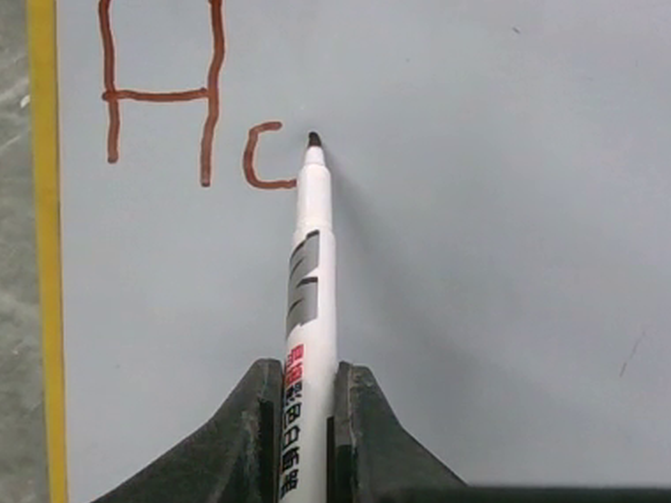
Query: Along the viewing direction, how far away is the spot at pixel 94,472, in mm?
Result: Maybe 271 millimeters.
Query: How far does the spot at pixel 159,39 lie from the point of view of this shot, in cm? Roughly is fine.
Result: Roughly 18 centimeters.
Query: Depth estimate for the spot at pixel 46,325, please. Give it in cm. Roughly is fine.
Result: Looks like 23 centimeters.
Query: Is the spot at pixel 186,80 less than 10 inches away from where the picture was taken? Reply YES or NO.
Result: YES.
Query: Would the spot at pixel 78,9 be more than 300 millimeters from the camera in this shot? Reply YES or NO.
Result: NO.
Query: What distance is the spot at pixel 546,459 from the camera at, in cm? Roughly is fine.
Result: Its depth is about 30 centimeters.
